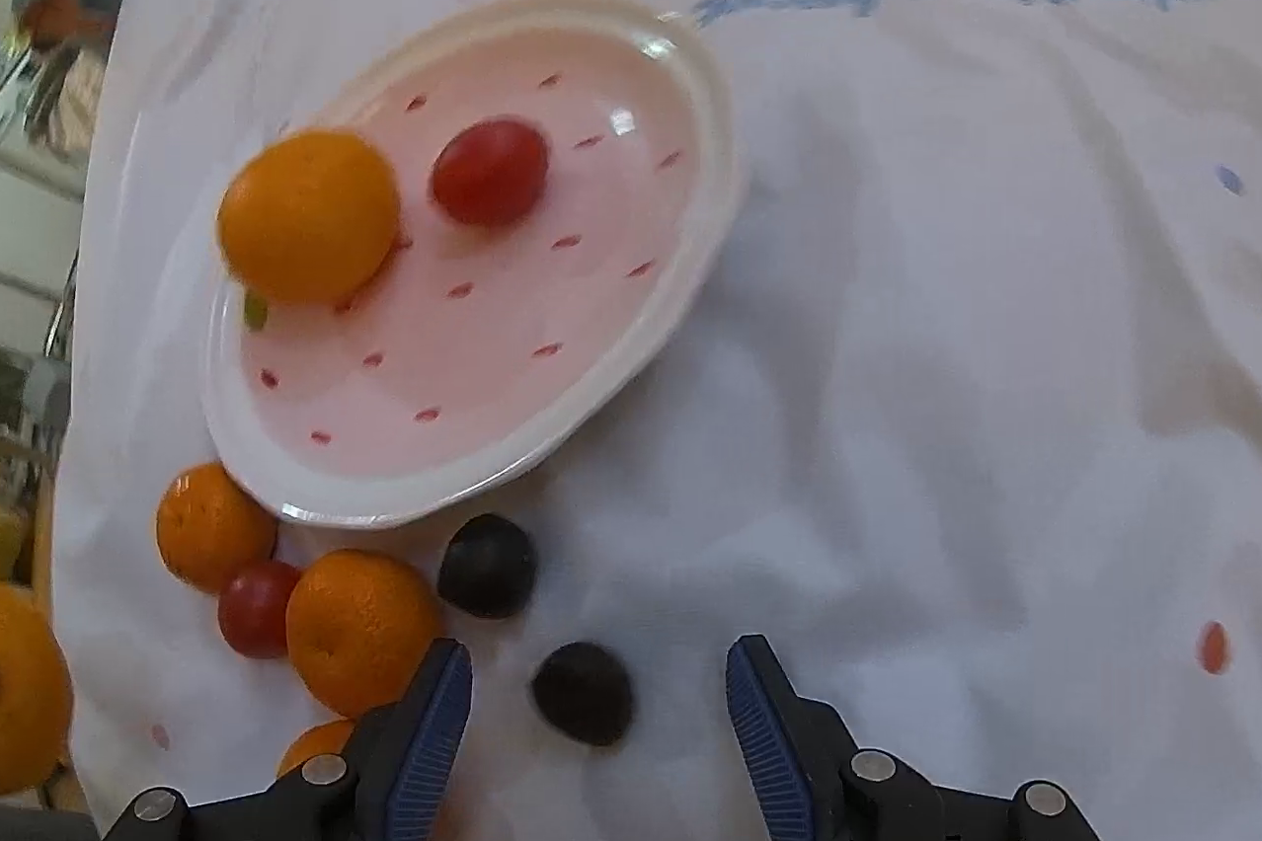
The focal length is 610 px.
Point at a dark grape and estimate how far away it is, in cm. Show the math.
Pixel: (585, 693)
Endpoints: (542, 663), (632, 723)
Size in the image = √((632 - 542)² + (723 - 663)²) = 108 px
Real size ≈ 2.3 cm
Distance from the camera = focal length · real size / size in the image = 610 · 2.3 / 108 = 13.0 cm
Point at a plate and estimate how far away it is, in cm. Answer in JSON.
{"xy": [466, 395], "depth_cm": 16.7}
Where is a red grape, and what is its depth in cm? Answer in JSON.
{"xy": [259, 609], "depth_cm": 15.6}
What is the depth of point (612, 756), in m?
0.126
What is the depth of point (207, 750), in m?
0.170
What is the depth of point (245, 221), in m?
0.153
